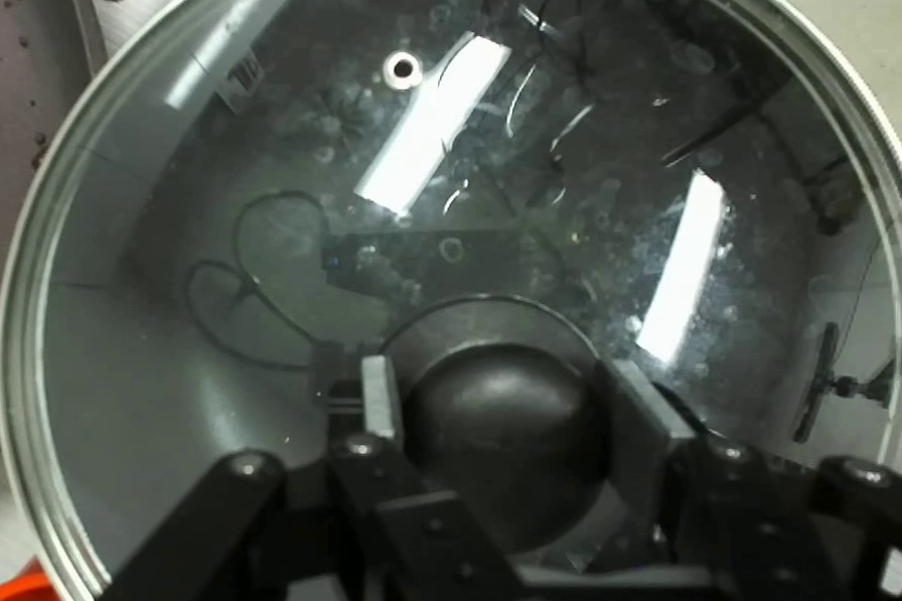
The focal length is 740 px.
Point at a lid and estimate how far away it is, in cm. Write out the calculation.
Location: (385, 138)
Opposite edges: (5, 311), (897, 163)
Span in the image = sqrt((897 - 5)**2 + (311 - 163)**2) = 904 px
Real span ~ 24.1 cm
Depth = focal length * real span / span in the image = 740 * 24.1 / 904 = 19.7 cm
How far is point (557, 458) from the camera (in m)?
0.152
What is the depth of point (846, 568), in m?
0.116
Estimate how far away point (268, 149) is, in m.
0.195
